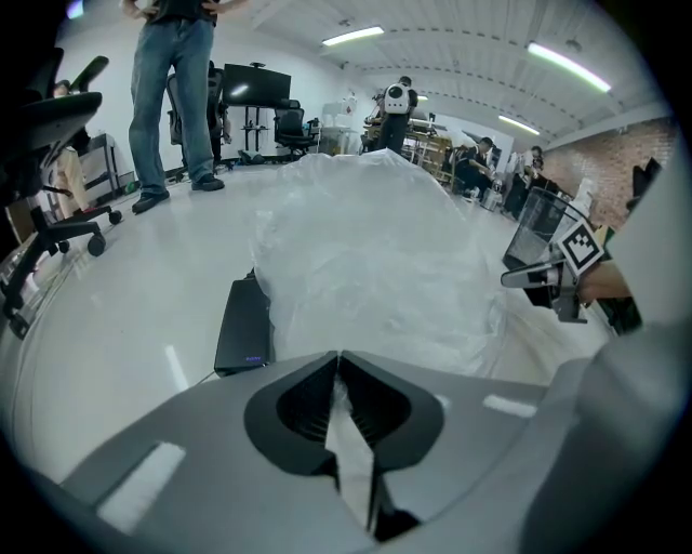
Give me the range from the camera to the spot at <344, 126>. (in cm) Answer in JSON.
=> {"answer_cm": 252.2}
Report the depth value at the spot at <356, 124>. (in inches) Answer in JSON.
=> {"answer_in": 102.9}
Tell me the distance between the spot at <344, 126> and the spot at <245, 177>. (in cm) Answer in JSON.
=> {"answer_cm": 274.5}
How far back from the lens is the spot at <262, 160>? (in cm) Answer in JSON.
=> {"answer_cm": 221.5}
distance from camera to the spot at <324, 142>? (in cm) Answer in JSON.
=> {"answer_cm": 333.3}
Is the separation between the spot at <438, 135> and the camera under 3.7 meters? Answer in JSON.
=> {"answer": true}
